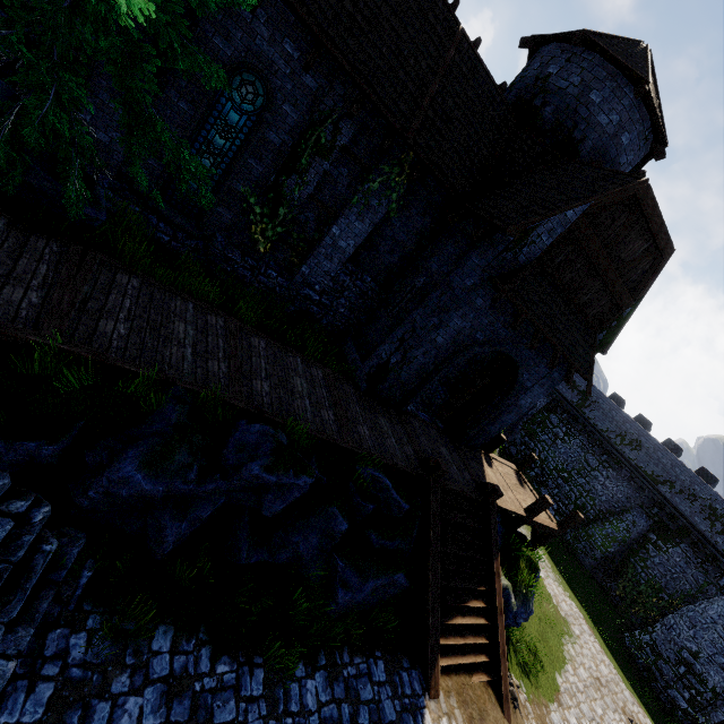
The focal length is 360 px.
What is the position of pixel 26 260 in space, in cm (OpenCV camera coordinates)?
(-524, -158, 566)

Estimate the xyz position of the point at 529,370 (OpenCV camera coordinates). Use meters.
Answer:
(5.75, 0.29, 12.39)

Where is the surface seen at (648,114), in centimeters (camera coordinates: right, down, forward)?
(902, -777, 1138)

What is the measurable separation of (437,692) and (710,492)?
28453mm

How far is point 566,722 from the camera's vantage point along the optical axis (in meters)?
12.9

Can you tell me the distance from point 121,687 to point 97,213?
7388mm

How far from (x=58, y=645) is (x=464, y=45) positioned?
15.0 m

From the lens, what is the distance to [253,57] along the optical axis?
26.5 feet

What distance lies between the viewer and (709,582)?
77.5 ft

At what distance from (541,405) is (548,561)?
17343 millimetres

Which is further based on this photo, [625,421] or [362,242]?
[625,421]

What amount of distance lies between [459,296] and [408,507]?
18.0 feet

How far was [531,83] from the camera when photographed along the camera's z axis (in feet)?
39.7

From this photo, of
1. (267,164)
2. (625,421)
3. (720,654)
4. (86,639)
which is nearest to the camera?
(86,639)

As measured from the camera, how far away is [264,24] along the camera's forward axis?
7809 millimetres

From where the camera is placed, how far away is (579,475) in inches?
1244

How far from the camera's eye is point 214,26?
25.1 feet

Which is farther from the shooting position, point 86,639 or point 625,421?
point 625,421

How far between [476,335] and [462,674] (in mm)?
8535

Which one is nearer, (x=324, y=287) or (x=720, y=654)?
(x=324, y=287)

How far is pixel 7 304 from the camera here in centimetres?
488

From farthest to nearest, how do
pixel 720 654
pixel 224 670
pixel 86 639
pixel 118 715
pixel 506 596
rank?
pixel 720 654 → pixel 506 596 → pixel 224 670 → pixel 86 639 → pixel 118 715

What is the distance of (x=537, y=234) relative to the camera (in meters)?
9.15
